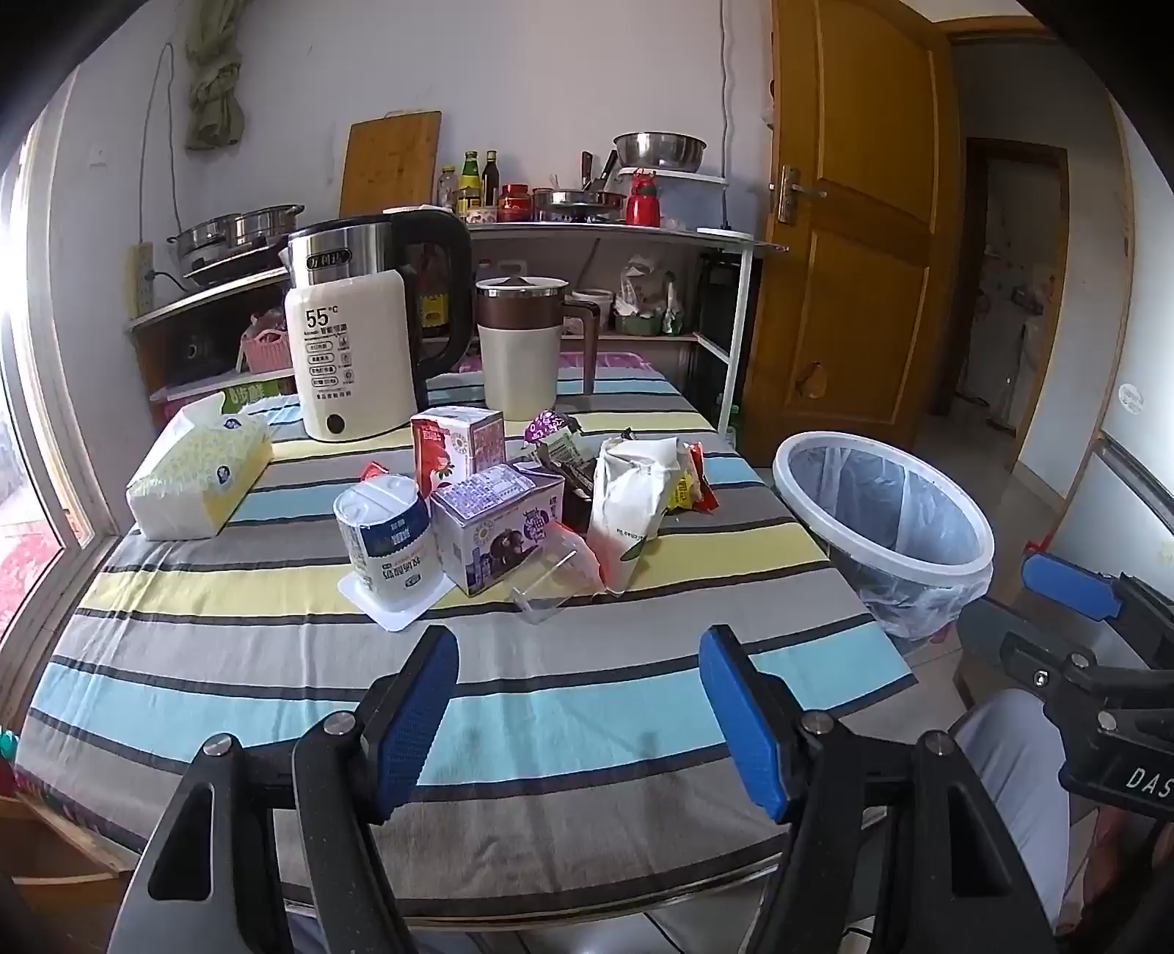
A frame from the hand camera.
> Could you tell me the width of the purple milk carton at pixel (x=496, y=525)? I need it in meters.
0.076
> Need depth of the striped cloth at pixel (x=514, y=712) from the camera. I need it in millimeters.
187
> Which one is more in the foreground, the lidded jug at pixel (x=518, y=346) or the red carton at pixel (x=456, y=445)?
red carton
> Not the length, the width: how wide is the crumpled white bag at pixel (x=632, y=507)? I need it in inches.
1.5
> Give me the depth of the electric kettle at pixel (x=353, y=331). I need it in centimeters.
35.3
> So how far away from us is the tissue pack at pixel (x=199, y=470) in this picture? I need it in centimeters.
25.8
